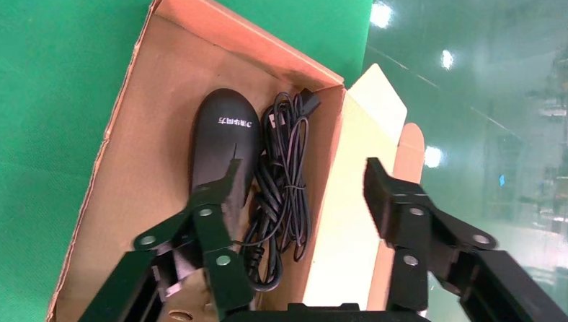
Comparing how far the spot at pixel <218, 245> and the mouse at <220, 141> are from the camera, the farther is the mouse at <220, 141>.
From where the picture was taken, the spot at pixel <109, 102> is about 23.2 centimetres away.
Comparing the spot at pixel <236, 138> and the spot at pixel <345, 6>, the smaller distance from the camera belongs to the spot at pixel <236, 138>.
The straight-line distance between the mouse at <220, 141> and the spot at pixel <218, 245> is 16.3 centimetres.
Out of the spot at pixel <337, 196> and the spot at pixel <414, 317>, the one further from the camera is the spot at pixel <337, 196>.
